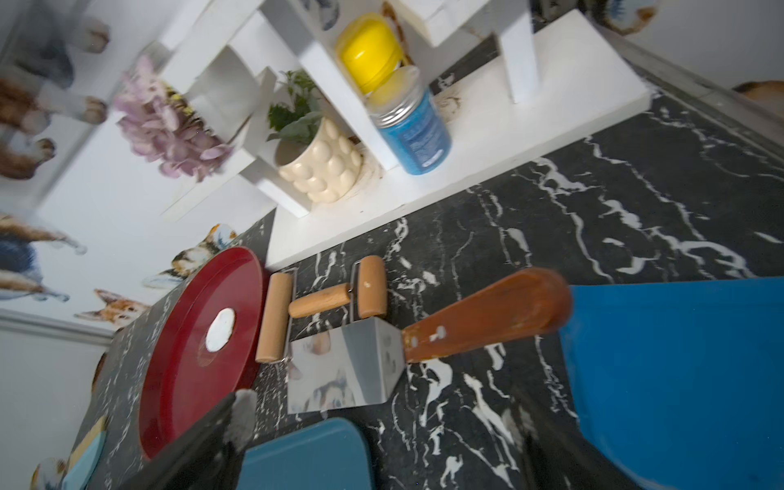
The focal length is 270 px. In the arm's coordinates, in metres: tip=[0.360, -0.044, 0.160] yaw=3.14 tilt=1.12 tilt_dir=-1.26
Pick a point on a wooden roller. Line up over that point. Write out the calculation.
Wooden roller: pixel (323, 305)
Going straight down, the gripper lands at: (491, 421)
Gap right in the picture ≈ -0.158 m
Gap up in the picture ≈ 0.108 m
Picture right, in the arm's axes = (cos(yaw), sin(yaw)) = (cos(3.14), sin(3.14)) = (-1.000, 0.002)
Picture up, in the arm's axes = (-sin(yaw), cos(yaw)) = (-0.002, -1.000)
Move = gap right × picture right + gap up × picture up = -0.158 × (-1.000, 0.002) + 0.108 × (-0.002, -1.000) = (0.158, -0.108) m
Target = tip + move = (0.360, -0.044) + (0.158, -0.108) = (0.518, -0.152) m
Distance to move = √(0.158² + (-0.108)²) = 0.191 m
Lined up already (within 0.02 m)? 0.191 ≥ 0.02, so no
